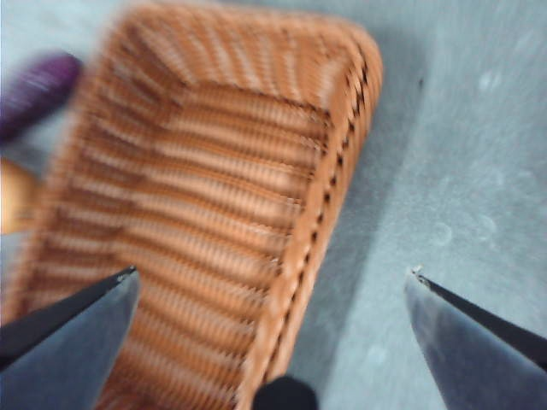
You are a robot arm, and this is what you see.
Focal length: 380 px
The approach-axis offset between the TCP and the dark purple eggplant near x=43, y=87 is 21.1 centimetres.
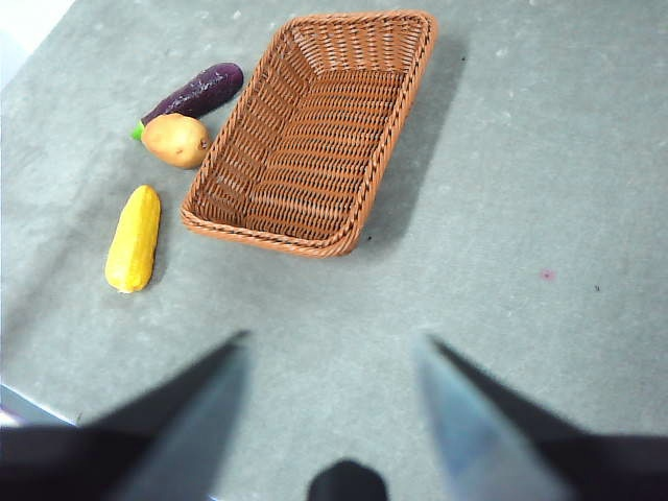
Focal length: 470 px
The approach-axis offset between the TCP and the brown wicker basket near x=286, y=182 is 38.2 centimetres.
